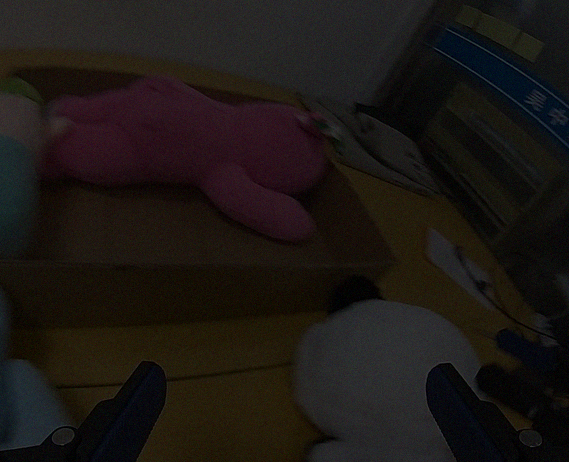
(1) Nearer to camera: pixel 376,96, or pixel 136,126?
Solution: Pixel 136,126.
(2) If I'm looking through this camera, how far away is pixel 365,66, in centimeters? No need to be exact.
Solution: 98 centimeters.
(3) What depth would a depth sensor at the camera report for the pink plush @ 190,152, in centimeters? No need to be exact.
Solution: 34 centimeters.
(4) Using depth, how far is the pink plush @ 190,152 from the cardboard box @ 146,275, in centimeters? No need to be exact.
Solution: 18 centimeters.
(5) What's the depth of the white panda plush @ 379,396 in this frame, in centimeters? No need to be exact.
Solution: 19 centimeters.
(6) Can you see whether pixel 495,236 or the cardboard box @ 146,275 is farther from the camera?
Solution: Pixel 495,236.
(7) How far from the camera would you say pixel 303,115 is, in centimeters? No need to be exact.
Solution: 39 centimeters.
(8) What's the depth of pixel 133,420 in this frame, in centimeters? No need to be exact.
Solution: 8 centimeters.
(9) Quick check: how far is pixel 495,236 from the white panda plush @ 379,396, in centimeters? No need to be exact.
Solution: 77 centimeters.
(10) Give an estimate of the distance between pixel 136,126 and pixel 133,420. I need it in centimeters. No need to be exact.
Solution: 30 centimeters.
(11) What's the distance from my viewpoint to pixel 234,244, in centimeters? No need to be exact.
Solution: 37 centimeters.
